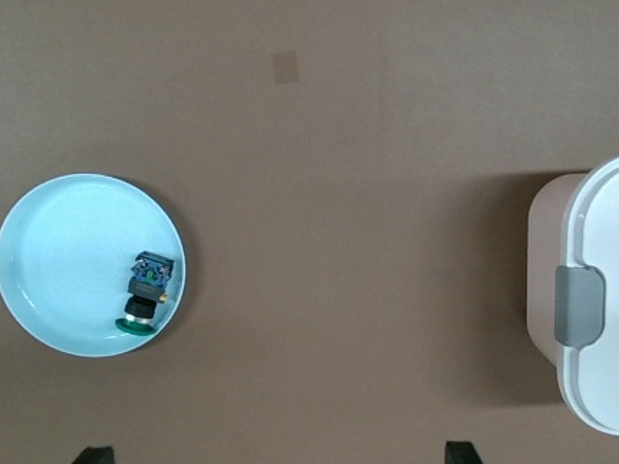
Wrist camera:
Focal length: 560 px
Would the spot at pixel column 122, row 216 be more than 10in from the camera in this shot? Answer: yes
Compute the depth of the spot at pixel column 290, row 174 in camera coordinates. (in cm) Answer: It's roughly 56.6cm from the lens.
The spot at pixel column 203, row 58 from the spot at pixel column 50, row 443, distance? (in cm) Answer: I get 43.6cm.
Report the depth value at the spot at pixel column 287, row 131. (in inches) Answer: Approximately 22.1in.
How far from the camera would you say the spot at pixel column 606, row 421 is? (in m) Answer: I'd say 0.448m.
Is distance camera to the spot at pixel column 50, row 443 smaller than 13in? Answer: no
